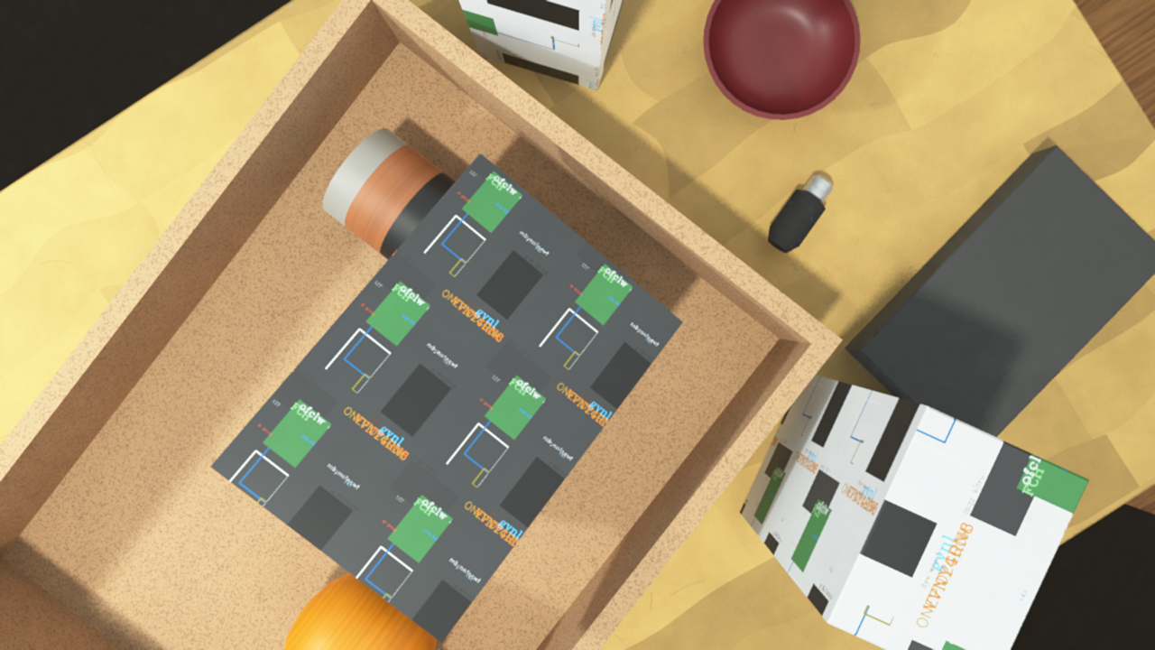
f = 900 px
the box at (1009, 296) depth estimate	0.495 meters.
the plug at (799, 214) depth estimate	0.502 meters.
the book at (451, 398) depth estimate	0.413 meters.
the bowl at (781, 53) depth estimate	0.517 meters.
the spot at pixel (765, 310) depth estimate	0.456 meters.
